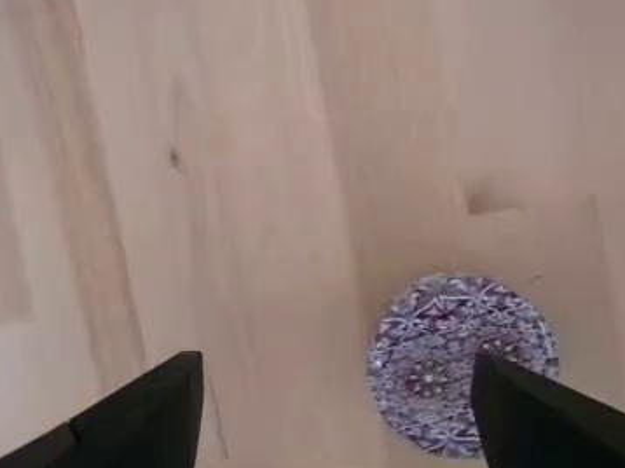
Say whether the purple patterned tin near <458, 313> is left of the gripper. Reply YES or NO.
NO.
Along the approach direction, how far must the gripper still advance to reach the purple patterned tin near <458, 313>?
About 7 centimetres.
